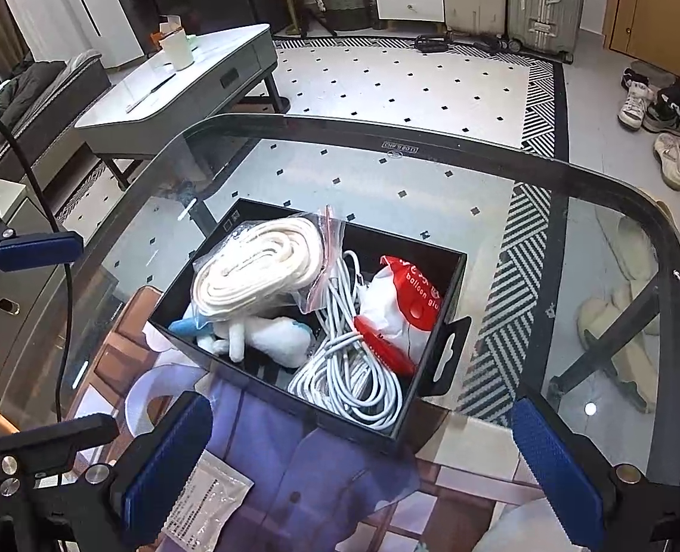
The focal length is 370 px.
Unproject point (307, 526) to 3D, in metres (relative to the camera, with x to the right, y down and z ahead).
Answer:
(-0.024, 0.163, 0.199)

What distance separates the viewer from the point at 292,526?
7.89 inches

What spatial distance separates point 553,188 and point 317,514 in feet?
1.272

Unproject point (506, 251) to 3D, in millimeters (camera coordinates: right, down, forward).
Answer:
(349, -55, 717)

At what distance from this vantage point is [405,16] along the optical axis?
4.880 ft

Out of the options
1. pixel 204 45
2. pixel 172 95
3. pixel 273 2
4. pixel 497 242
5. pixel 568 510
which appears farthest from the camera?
pixel 273 2

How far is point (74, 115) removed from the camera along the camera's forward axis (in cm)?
131.8

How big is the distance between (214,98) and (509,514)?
3.732 ft

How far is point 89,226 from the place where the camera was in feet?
3.897

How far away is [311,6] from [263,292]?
2.409 meters

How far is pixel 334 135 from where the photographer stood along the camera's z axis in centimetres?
43.7

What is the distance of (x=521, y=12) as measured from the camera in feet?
3.857

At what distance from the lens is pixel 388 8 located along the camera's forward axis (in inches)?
57.99

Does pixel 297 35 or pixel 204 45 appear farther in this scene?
pixel 297 35

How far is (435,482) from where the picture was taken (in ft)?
0.661

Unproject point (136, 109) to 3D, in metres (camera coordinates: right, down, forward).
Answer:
(-0.586, -0.479, 0.854)

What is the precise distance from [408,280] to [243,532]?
206 mm

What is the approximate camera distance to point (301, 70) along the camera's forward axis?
1487mm

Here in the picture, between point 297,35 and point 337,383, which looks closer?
point 337,383

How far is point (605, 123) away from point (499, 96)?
418mm

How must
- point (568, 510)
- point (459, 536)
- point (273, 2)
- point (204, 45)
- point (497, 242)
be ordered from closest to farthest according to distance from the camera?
point (568, 510) < point (459, 536) < point (497, 242) < point (204, 45) < point (273, 2)

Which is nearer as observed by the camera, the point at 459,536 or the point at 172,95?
the point at 459,536

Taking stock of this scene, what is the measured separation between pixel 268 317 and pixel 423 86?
129.3 cm
